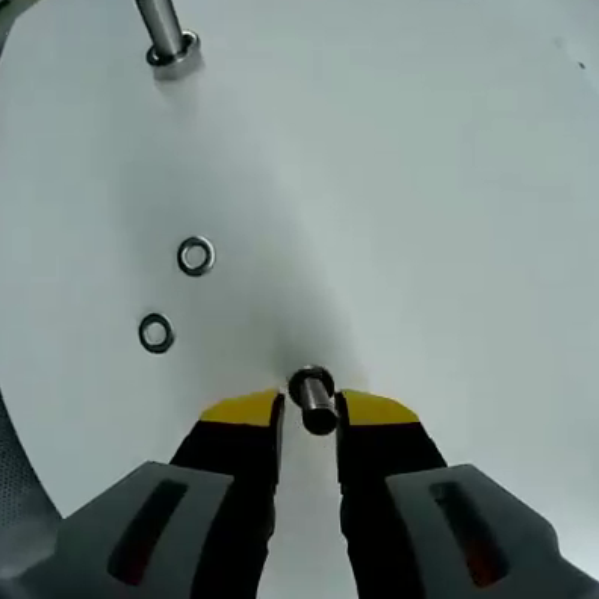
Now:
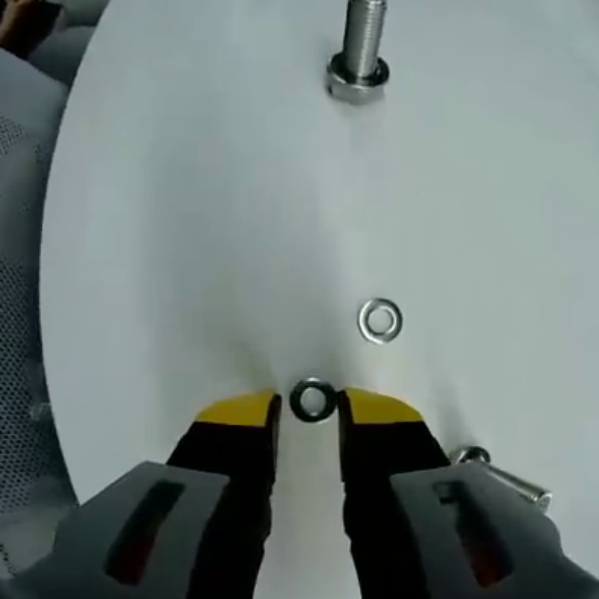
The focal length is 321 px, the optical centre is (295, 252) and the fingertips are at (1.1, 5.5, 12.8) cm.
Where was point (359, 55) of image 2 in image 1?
[164, 38]
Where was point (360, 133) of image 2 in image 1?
[178, 105]
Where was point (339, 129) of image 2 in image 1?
[166, 108]
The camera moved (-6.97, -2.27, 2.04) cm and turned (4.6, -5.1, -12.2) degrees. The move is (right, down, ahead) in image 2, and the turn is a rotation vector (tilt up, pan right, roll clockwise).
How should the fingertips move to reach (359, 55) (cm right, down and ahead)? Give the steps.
In image 1: (164, 38)
Lens distortion: too large to triangulate
Depth by eye: about 14.2 cm
Right of the camera: about 3.3 cm
Down from the camera: about -10.3 cm
From the fingertips = (right, down, depth) - fingertips = (3.3, -10.3, 14.2) - (1.1, 5.5, 12.8) = (2.2, -15.8, 1.4) cm
Between the fingers? no
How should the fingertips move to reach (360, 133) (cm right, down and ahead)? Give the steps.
In image 1: (178, 105)
Lens distortion: too large to triangulate
Depth by eye: about 16.1 cm
Right of the camera: about 3.5 cm
Down from the camera: about -6.3 cm
From the fingertips = (right, down, depth) - fingertips = (3.5, -6.3, 16.1) - (1.1, 5.5, 12.8) = (2.4, -11.8, 3.3) cm
Between the fingers? no
